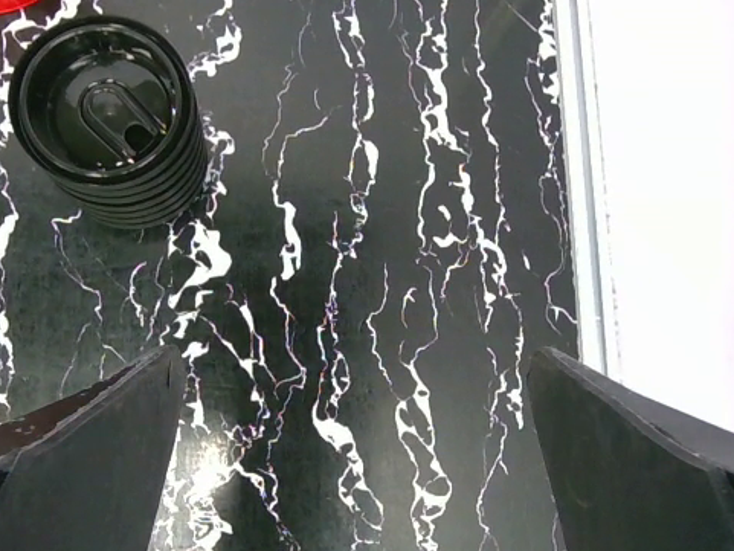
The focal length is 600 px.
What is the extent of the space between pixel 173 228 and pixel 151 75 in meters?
0.102

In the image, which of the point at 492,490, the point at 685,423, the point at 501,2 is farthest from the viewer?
the point at 501,2

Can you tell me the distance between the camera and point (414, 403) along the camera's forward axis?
0.399 m

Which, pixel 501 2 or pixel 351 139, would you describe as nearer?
pixel 351 139

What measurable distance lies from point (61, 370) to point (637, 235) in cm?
40.3

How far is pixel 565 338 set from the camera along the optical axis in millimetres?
429

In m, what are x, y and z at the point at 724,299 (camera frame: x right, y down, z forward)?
(0.219, 0.015, 0.365)

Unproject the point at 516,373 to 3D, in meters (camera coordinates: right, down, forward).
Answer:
(0.104, 0.068, 0.417)

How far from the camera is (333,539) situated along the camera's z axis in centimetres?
37.4

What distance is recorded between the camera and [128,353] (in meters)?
0.368

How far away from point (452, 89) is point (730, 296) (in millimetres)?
233

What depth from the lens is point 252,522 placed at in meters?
0.365

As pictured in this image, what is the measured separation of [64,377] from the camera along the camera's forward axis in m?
0.358

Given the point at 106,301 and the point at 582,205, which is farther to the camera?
the point at 582,205

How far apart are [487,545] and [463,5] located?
0.392 metres

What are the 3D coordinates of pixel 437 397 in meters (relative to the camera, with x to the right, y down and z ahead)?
(0.047, 0.082, 0.403)

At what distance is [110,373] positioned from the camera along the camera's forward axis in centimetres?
36.4

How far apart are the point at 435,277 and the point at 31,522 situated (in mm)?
352

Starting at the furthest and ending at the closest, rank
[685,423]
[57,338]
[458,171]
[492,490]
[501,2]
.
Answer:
[501,2], [458,171], [492,490], [57,338], [685,423]

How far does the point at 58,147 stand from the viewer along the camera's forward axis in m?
0.303

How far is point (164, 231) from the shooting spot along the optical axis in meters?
0.386

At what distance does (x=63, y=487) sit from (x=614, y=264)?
0.429 m

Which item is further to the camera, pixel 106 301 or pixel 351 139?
pixel 351 139
